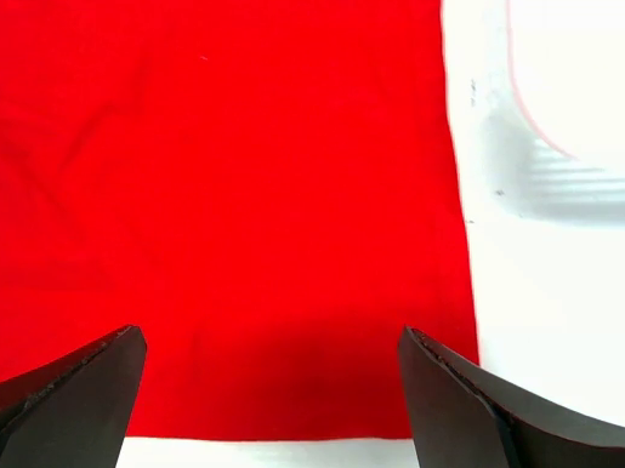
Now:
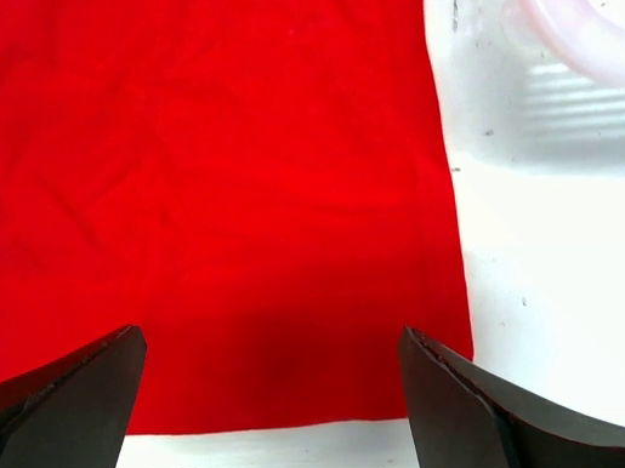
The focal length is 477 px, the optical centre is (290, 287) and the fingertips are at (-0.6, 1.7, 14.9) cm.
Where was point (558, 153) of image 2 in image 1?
[564, 211]
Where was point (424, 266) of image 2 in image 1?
[437, 299]
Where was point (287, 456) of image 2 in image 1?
out of view
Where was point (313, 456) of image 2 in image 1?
out of view
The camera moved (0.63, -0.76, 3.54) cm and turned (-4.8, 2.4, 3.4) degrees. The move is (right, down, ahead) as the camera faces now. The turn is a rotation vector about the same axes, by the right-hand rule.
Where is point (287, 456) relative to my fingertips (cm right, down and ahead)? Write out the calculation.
In image 1: out of view, so can't triangulate
Estimated depth ~ 25.3 cm
Right of the camera = (x - centre x) * depth / focal length = (287 - 290) * 25.3 / 477 = -0.2 cm
Down from the camera = (y - centre y) * depth / focal length = (456 - 287) * 25.3 / 477 = 9.0 cm
Offset = (right, down, depth) - fingertips = (-0.2, 9.0, 25.3) - (-0.6, 1.7, 14.9) = (0.4, 7.3, 10.4) cm
Would the fingertips close on that exact spot? no
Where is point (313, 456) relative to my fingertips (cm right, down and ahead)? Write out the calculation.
In image 1: out of view, so can't triangulate
Estimated depth ~ 25.2 cm
Right of the camera = (x - centre x) * depth / focal length = (313 - 290) * 25.2 / 477 = 1.2 cm
Down from the camera = (y - centre y) * depth / focal length = (456 - 287) * 25.2 / 477 = 8.9 cm
Offset = (right, down, depth) - fingertips = (1.2, 8.9, 25.2) - (-0.6, 1.7, 14.9) = (1.8, 7.2, 10.3) cm
Would the fingertips close on that exact spot? no
